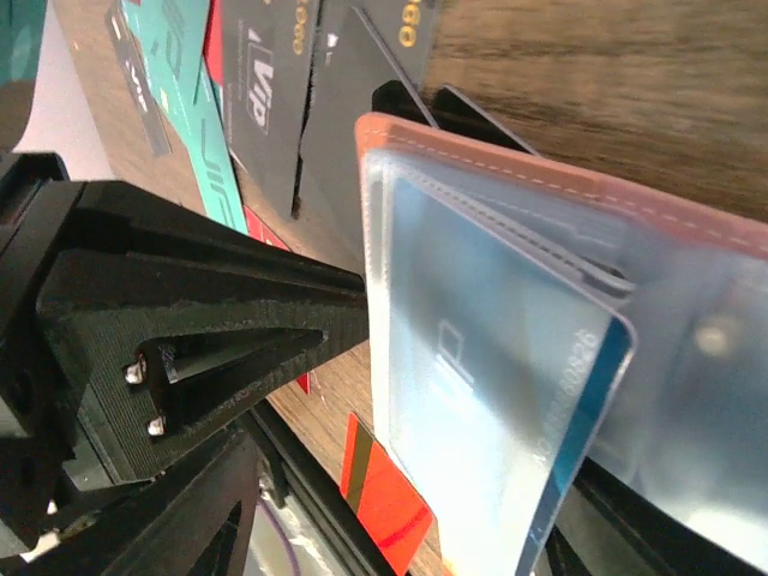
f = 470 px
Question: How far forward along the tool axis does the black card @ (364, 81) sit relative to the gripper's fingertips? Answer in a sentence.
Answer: Measured along the approach axis, the fingertips are short of the black card @ (364, 81) by 0.050 m.

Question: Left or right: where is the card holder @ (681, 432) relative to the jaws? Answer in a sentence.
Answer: Aligning the TCP with the card holder @ (681, 432) requires a shift to the right.

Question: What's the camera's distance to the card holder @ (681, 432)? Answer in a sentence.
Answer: From the lens, the card holder @ (681, 432) is about 0.074 m away.

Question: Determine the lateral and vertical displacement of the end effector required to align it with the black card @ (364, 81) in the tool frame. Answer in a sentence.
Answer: The in-plane displacement from the gripper axis to the black card @ (364, 81) amounts to 0.006 m to the left and 0.069 m up.

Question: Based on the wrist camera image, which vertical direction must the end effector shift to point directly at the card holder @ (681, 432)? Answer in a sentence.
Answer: In the camera picture, the jaws need to travel toward the card holder @ (681, 432) by going up.

